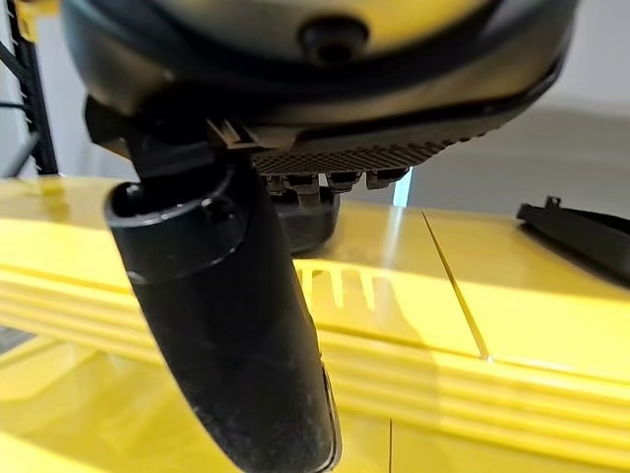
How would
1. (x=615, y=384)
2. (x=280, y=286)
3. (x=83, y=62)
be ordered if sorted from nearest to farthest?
(x=83, y=62)
(x=280, y=286)
(x=615, y=384)

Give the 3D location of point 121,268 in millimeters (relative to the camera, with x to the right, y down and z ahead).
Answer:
(-160, 19, 249)

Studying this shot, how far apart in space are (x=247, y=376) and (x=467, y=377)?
135 millimetres

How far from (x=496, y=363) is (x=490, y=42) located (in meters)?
0.164

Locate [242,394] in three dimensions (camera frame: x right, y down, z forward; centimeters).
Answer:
(-1.7, 3.7, 7.4)

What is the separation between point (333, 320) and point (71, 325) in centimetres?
19.8

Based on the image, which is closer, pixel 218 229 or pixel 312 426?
pixel 218 229

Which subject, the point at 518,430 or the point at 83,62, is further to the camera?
the point at 518,430

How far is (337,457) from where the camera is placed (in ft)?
0.355

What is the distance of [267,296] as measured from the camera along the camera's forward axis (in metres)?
0.067

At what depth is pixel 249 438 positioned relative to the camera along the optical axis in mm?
81

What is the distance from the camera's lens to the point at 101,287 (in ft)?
0.741

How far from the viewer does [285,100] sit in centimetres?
4.9

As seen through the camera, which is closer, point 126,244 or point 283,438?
point 126,244

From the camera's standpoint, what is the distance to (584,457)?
0.504 ft

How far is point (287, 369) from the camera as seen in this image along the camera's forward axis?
7.6 centimetres

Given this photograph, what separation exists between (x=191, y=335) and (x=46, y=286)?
24.0 centimetres

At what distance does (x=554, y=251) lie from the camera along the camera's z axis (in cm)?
32.5

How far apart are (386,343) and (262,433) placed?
4.25 inches

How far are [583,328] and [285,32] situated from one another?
24.3 centimetres

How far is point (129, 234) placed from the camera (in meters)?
0.053

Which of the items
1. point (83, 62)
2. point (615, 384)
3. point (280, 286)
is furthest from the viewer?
point (615, 384)

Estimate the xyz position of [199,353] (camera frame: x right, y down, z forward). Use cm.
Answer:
(-2.5, 2.4, 6.6)
